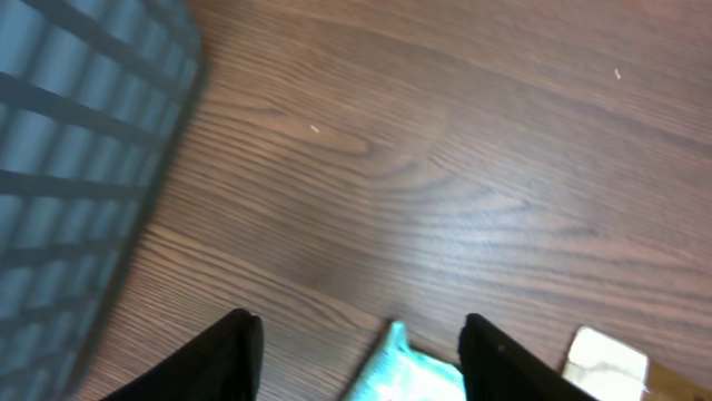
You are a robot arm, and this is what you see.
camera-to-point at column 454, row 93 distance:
28.5 cm.
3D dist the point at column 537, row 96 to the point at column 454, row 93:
6.5 cm.
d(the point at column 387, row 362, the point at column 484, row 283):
9.3 cm.
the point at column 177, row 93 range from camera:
28.0 cm.
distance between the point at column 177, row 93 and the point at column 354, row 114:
13.9 cm.
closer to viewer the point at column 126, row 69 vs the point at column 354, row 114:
The point at column 126, row 69.
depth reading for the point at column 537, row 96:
28.2 cm.
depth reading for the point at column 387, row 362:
26.2 cm.
